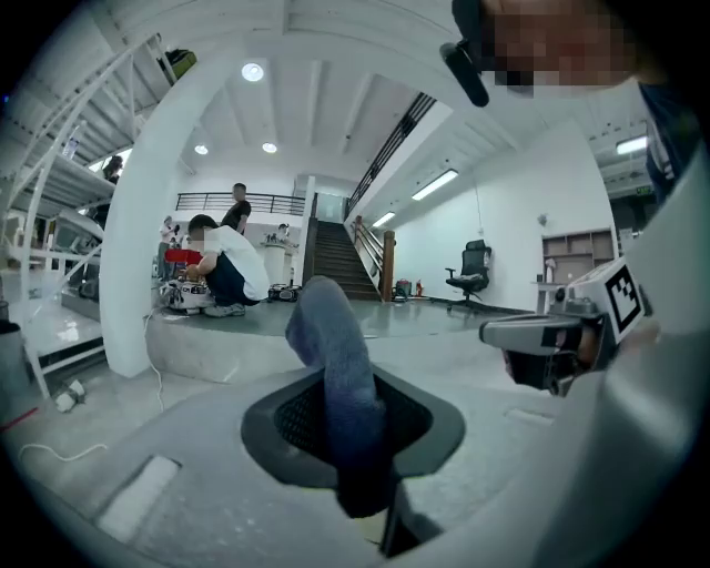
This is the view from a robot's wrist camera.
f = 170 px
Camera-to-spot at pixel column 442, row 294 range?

~10.5 ft

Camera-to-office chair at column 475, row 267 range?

~7.5 ft

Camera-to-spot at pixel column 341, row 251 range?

~14.5 ft

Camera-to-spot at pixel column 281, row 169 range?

~19.8 ft

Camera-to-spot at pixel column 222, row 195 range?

~17.7 ft

